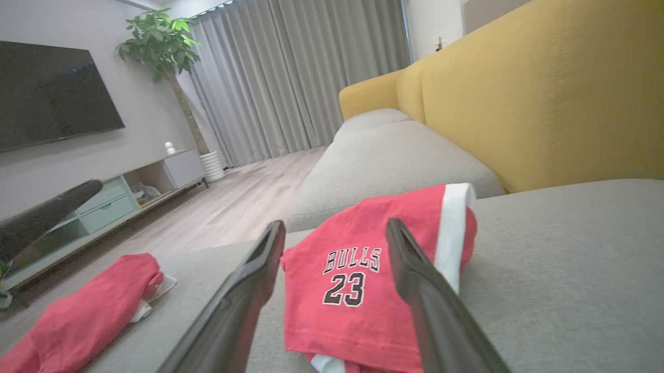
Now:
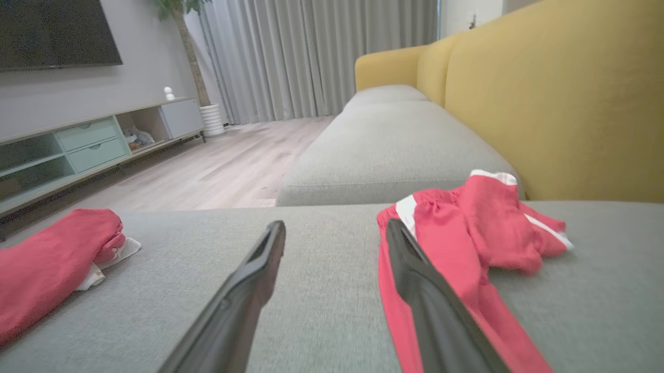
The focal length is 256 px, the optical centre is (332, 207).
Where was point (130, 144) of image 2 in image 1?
[139, 199]
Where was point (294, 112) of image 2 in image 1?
[288, 148]
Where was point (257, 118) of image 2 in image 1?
[254, 158]
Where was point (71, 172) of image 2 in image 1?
[85, 233]
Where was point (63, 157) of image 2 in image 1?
[77, 220]
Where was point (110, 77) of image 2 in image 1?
[114, 140]
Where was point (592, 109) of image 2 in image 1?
[541, 109]
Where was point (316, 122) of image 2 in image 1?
[310, 153]
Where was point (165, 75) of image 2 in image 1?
[164, 131]
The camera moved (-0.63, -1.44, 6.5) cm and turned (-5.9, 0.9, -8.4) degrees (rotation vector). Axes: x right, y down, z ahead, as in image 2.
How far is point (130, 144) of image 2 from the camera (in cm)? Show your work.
In image 1: (139, 199)
Lens distortion: small
Corrected for the turn = (139, 199) rotated by (5.9, -0.9, 8.4) degrees = (135, 143)
Parallax in x = 135 - 130 = 5 px, too small to triangulate
Estimated depth ~ 212.9 cm
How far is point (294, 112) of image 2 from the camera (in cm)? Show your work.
In image 1: (288, 148)
Lens distortion: small
Corrected for the turn = (288, 148) rotated by (5.9, -0.9, 8.4) degrees = (294, 113)
Parallax in y = 113 - 112 = 1 px, too small to triangulate
Estimated depth ~ 360.0 cm
